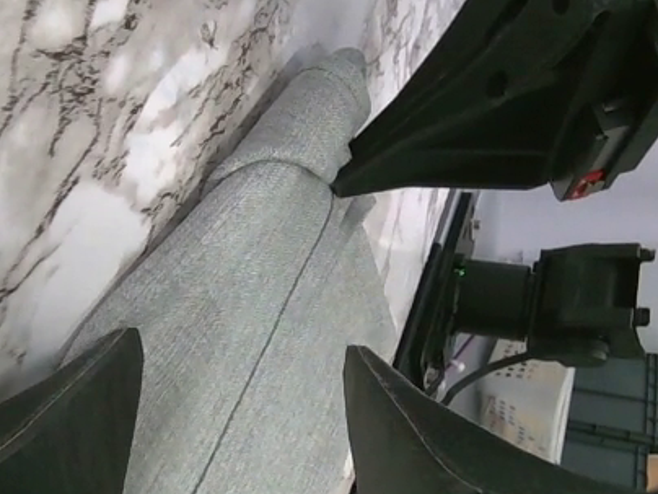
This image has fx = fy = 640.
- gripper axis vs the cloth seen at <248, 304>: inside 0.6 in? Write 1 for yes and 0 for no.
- 0
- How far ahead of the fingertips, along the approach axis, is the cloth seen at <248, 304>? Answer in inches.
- 1.6 in
